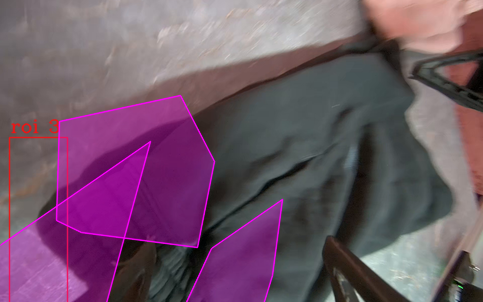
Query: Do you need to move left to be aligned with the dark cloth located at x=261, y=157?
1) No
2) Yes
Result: 1
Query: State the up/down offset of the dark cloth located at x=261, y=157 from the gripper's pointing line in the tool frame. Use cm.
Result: up by 0.8 centimetres
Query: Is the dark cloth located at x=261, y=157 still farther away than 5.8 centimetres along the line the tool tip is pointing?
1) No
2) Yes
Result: 2
